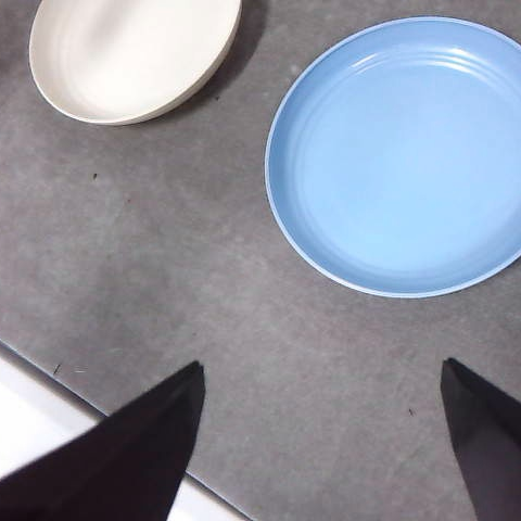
Swinging the camera to the left, is the blue plate near 418,152 lost from view later or earlier than the middle of the current shot?
Earlier.
Starting from the centre of the picture, which direction leads away from the blue plate near 418,152, left or right?
Left.
